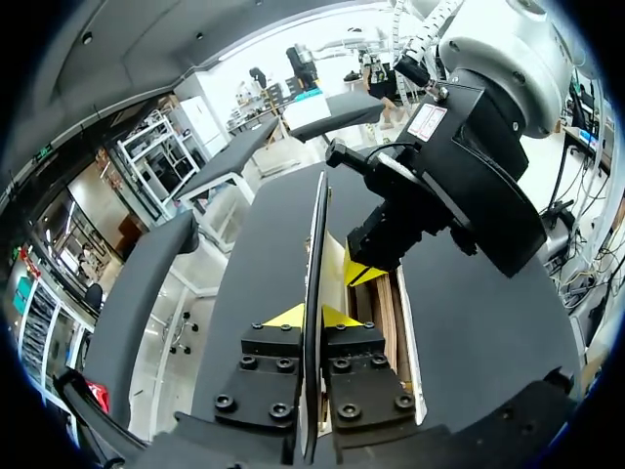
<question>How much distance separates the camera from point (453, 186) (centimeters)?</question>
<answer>roughly 7.1cm</answer>
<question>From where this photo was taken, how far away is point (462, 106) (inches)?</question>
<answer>roughly 2.7in</answer>
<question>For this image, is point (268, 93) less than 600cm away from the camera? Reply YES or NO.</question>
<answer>YES</answer>
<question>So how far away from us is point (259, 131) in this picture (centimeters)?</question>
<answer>roughly 198.7cm</answer>
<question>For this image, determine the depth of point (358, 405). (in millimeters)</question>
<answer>roughly 47mm</answer>
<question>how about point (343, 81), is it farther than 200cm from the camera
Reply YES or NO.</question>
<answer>YES</answer>
